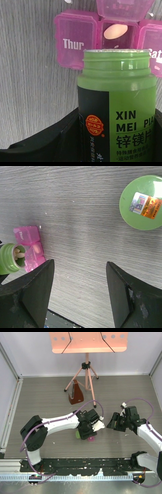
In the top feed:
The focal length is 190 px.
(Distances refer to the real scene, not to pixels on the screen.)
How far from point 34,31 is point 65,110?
0.278 feet

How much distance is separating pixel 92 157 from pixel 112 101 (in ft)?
0.164

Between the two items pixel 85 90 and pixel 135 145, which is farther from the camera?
pixel 85 90

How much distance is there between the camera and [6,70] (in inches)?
7.31

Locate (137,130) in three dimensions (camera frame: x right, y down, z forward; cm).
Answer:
(2.8, 2.4, 8.7)

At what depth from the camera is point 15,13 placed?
0.154m

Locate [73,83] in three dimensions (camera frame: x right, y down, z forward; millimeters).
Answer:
(-6, 2, 181)

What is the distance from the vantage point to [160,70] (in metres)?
0.131

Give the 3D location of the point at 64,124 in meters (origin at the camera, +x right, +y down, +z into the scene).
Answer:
(-0.008, 0.023, 0.102)

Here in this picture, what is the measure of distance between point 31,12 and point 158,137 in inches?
4.98

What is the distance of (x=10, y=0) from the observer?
149 millimetres

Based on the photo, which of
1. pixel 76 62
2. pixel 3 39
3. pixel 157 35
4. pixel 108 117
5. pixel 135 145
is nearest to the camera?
pixel 135 145

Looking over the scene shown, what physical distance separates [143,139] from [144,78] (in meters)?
0.033

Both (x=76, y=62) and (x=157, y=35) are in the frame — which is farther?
(x=76, y=62)

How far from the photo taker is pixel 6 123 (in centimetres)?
22.9

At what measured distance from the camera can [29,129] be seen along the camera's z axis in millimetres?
228

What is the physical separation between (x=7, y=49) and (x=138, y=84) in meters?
0.124

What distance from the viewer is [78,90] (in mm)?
110

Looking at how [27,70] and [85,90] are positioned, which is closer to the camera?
[85,90]

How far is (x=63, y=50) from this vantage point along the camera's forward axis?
138 mm

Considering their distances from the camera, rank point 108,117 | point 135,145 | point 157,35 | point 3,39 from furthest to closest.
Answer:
point 3,39, point 157,35, point 108,117, point 135,145

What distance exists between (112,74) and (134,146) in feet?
0.191

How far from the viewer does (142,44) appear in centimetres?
12.4
